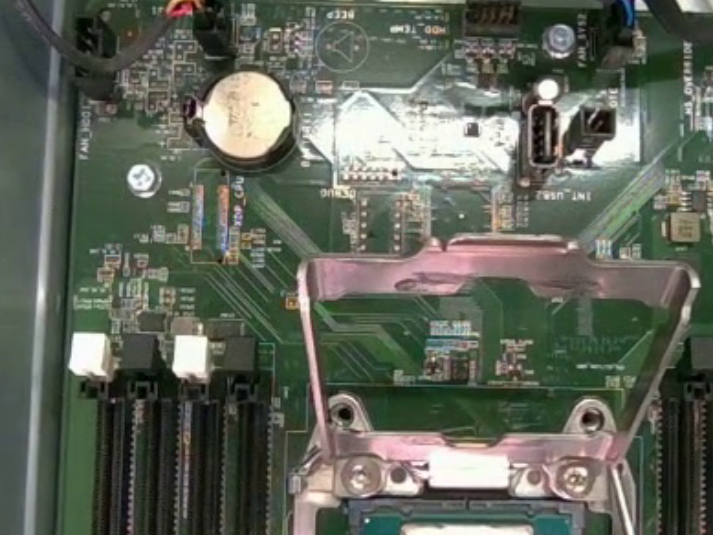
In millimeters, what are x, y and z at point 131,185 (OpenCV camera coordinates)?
(-51, -18, 172)

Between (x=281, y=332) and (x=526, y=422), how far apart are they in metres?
0.059

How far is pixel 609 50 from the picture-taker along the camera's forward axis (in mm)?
162

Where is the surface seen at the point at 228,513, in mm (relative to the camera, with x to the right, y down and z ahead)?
(-28, 54, 158)

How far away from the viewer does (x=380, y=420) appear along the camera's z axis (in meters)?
0.161

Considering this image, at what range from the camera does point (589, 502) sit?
0.151 metres

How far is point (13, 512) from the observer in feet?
0.498

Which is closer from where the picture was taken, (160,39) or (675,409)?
(675,409)

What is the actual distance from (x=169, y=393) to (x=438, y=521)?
0.211 ft

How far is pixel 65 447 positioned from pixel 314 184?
80 mm

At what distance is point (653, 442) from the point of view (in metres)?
0.155

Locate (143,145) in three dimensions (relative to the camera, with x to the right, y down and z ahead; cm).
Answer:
(-4.8, -2.8, 17.4)

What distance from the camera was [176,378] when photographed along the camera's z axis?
159mm

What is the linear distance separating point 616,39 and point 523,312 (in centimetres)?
6.3

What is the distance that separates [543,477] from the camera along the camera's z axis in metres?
0.152

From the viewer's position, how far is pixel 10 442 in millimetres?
151

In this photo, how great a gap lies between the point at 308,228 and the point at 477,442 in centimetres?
6.1

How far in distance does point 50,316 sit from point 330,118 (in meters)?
0.076

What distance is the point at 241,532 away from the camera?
0.158 m
